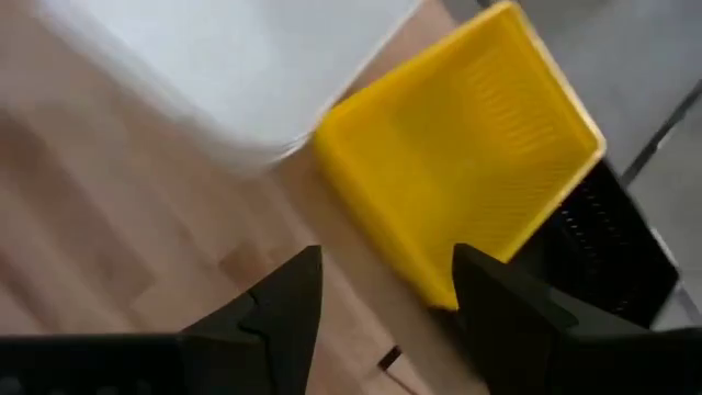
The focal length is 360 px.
Relative to the camera, the yellow basket @ (406, 153) sits at a depth of 41.2 centimetres.
To line up with the yellow basket @ (406, 153), the gripper must shift right.
